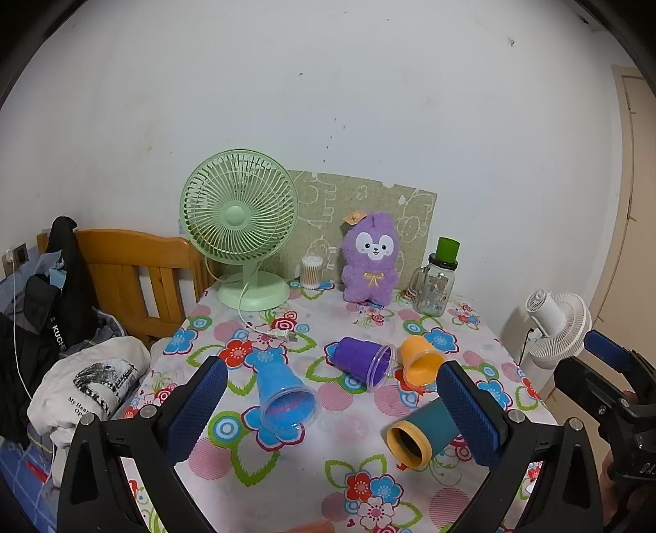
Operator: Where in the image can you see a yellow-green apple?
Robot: Not found
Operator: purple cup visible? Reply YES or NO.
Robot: YES
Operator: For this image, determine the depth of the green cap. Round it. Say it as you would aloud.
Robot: Fifty-two centimetres
